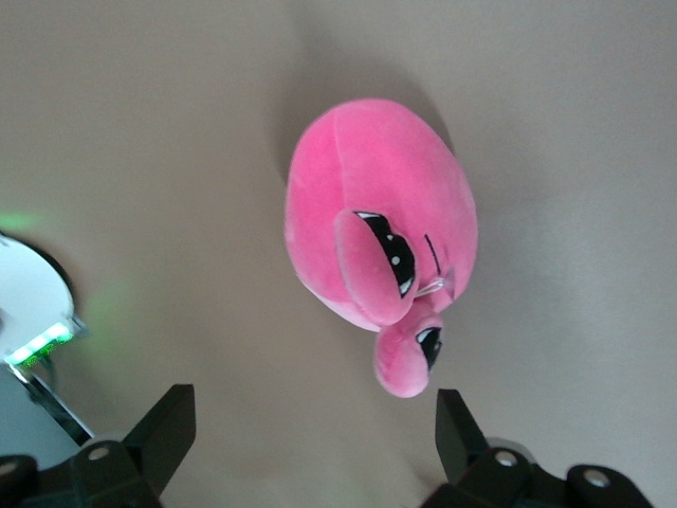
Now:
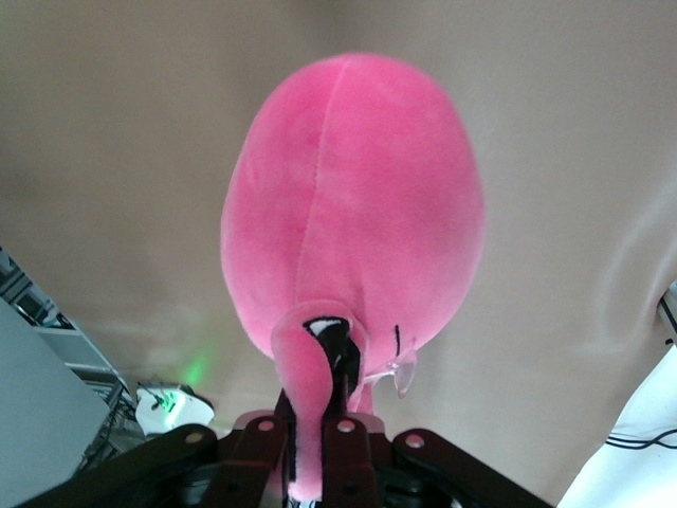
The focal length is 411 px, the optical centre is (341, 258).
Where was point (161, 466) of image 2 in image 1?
on the gripper
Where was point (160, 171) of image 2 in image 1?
[270, 419]
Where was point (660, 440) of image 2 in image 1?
out of view
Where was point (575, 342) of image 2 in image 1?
out of view
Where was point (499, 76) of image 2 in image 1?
[613, 294]
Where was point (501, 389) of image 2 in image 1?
out of view
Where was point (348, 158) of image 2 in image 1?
moved
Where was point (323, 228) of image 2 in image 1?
moved
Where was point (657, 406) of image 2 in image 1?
out of view
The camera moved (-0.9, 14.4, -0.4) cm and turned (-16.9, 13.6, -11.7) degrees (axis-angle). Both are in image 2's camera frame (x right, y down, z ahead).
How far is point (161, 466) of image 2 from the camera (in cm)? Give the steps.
In image 1: it moves with the camera, so can't triangulate
Depth ≈ 10.0 cm
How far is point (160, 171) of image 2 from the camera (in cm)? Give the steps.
In image 1: (270, 419)
Lens distortion: small
With the camera's turn undone = (270, 419) rotated by (16.9, -13.6, 11.7) degrees = (151, 270)
Disparity in y = 270 - 171 = 99 px
Pixels from centre = 270 - 258 = 12 px
Depth = (focal length × move down - pixels from centre × move ahead) / disparity = (411 × 14.4 - 12 × (-0.4)) / 99 = (5918.4 - (-4.8)) / 99 = 5923.2 / 99 = 59.8 cm
